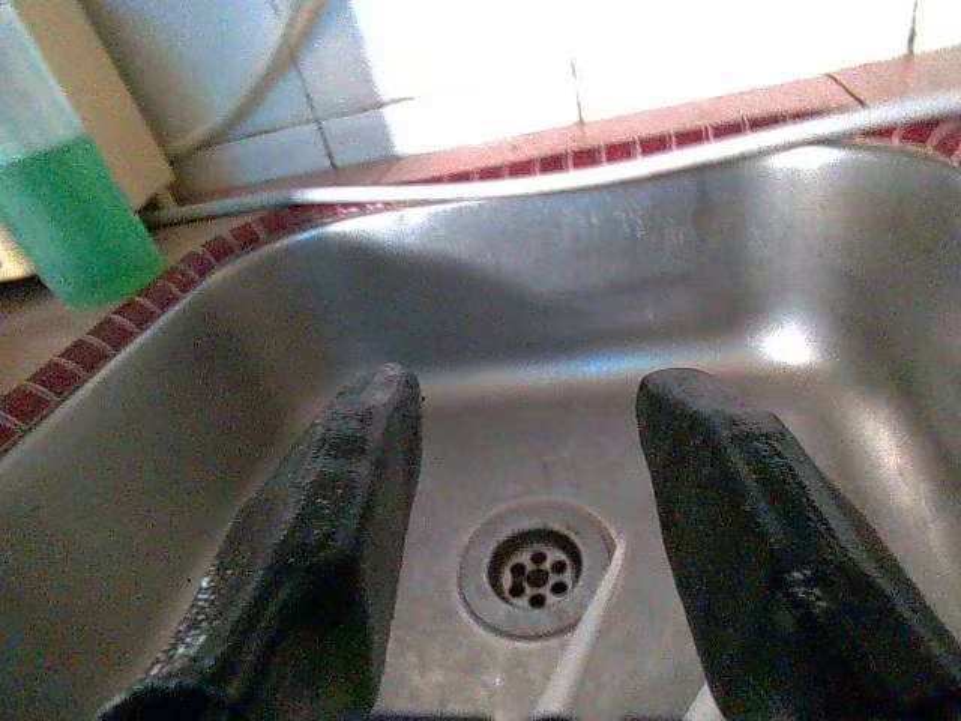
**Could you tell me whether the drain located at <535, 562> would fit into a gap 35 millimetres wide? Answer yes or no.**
no

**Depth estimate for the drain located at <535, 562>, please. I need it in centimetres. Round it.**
33 centimetres

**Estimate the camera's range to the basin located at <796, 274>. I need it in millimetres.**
328 millimetres

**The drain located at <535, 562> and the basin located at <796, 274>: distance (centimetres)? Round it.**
21 centimetres

